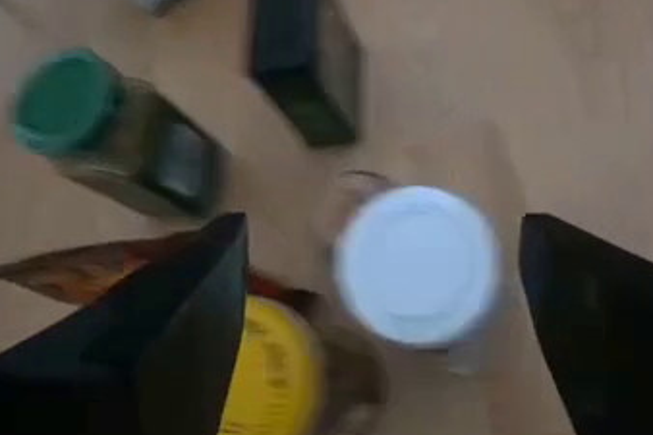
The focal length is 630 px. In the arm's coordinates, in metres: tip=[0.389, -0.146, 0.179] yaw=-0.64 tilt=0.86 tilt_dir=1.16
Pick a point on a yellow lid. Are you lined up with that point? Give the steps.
Yellow lid: pixel (271, 410)
Spot straight below the gripper: (435, 320)
Gap right in the picture: about -0.046 m
Gap up in the picture: about -0.022 m
Picture right, in the arm's axes = (cos(yaw), sin(yaw)) = (cos(-0.64), sin(-0.64)) = (0.802, -0.597)
Picture up, in the arm's axes = (-sin(yaw), cos(yaw)) = (0.597, 0.802)
Move = gap right * picture right + gap up * picture up = -0.046 * (0.802, -0.597) + (-0.022) * (0.597, 0.802) = (-0.050, 0.010) m
New position = tip + move = (0.389, -0.146) + (-0.050, 0.010) = (0.339, -0.136) m
Distance to move = sqrt((-0.050)^2 + 0.010^2) = 0.051 m
Lined up (within 0.02 m)? 0.051 >= 0.02, so no
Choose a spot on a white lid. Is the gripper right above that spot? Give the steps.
White lid: pixel (416, 248)
Spot straight below the gripper: (435, 320)
Gap right in the picture: about -0.004 m
Gap up in the picture: about 0.020 m
Picture right, in the arm's axes = (cos(yaw), sin(yaw)) = (cos(-0.64), sin(-0.64)) = (0.802, -0.597)
Picture up, in the arm's axes = (-sin(yaw), cos(yaw)) = (0.597, 0.802)
Move = gap right * picture right + gap up * picture up = -0.004 * (0.802, -0.597) + 0.020 * (0.597, 0.802) = (0.009, 0.018) m
New position = tip + move = (0.389, -0.146) + (0.009, 0.018) = (0.398, -0.128) m
Distance to move = sqrt(0.009^2 + 0.018^2) = 0.02012 m
Lined up (within 0.02 m)? 0.02012 >= 0.02, so no
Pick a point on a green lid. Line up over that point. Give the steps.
Green lid: pixel (68, 99)
Spot straight below the gripper: (435, 320)
Gap right in the picture: about -0.130 m
Gap up in the picture: about 0.088 m
Picture right, in the arm's axes = (cos(yaw), sin(yaw)) = (cos(-0.64), sin(-0.64)) = (0.802, -0.597)
Picture up, in the arm's axes = (-sin(yaw), cos(yaw)) = (0.597, 0.802)
Move = gap right * picture right + gap up * picture up = -0.130 * (0.802, -0.597) + 0.088 * (0.597, 0.802) = (-0.052, 0.148) m
New position = tip + move = (0.389, -0.146) + (-0.052, 0.148) = (0.337, 0.002) m
Distance to move = sqrt((-0.052)^2 + 0.148^2) = 0.157 m
Lined up before moving (within 0.02 m)? 0.157 >= 0.02, so no
